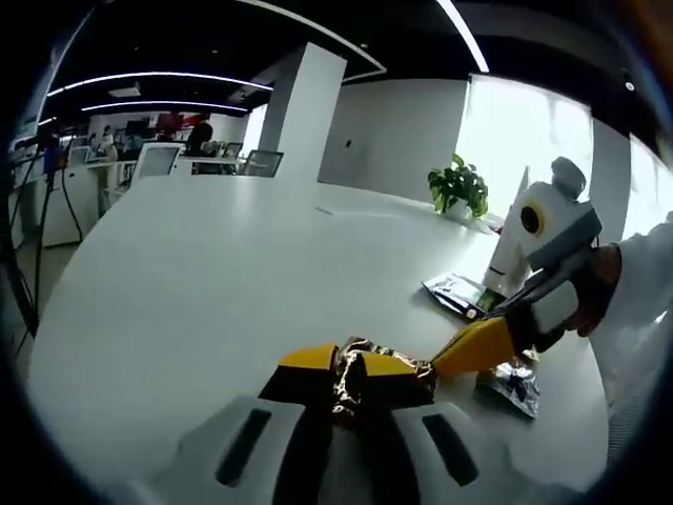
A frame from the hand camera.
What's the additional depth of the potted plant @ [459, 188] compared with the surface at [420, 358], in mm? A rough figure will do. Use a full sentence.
The depth of the potted plant @ [459, 188] exceeds that of the surface at [420, 358] by 861 mm.
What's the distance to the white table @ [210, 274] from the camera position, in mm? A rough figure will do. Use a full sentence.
Seen from the camera, the white table @ [210, 274] lies at a depth of 165 mm.
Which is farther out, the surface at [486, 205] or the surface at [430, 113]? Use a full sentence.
Of the surface at [486, 205] and the surface at [430, 113], the one farther from the camera is the surface at [430, 113].
